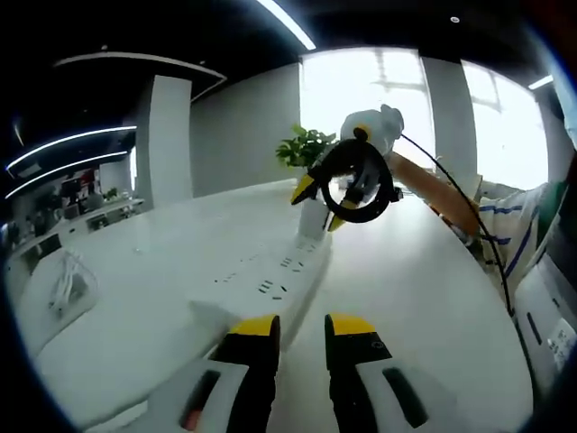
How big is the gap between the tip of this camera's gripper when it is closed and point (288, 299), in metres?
0.03

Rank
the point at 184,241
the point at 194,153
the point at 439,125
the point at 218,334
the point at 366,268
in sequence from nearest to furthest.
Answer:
1. the point at 218,334
2. the point at 366,268
3. the point at 184,241
4. the point at 439,125
5. the point at 194,153

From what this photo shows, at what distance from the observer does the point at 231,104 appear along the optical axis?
2929 millimetres

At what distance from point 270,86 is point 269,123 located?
718mm

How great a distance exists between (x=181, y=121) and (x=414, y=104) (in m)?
3.58

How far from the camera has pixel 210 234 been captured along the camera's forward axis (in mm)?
403

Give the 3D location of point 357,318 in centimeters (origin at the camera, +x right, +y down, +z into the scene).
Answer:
(3.6, 5.6, 9.8)

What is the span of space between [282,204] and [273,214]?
12.7cm

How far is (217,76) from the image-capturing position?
2.51m

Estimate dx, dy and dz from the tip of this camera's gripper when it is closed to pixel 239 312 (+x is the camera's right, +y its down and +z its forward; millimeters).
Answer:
(-43, 20, 10)

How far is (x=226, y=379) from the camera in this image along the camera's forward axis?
0.05 metres

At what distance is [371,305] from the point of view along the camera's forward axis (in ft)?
0.54

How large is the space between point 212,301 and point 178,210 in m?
0.73

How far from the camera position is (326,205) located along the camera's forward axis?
0.848 ft

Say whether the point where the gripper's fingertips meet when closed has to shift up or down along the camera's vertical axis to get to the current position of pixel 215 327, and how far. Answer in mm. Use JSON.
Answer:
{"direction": "down", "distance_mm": 45}

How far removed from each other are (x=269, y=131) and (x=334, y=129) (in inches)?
42.27

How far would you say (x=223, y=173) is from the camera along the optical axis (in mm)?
3329

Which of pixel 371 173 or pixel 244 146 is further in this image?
pixel 244 146

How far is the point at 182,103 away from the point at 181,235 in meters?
3.34

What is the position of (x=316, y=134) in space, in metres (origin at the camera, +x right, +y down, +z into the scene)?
(0.120, -0.524, 1.036)

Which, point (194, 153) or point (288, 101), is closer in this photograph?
point (288, 101)

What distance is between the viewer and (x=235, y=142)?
10.066 feet

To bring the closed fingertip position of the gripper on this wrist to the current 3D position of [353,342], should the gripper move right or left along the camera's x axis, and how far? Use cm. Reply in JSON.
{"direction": "right", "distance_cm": 3.0}

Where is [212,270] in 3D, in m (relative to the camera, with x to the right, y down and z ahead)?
(-0.123, 0.068, 0.252)

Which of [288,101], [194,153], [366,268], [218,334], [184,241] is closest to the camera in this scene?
[218,334]

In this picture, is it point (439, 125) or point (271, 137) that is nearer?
point (439, 125)

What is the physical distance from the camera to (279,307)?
14.3 cm
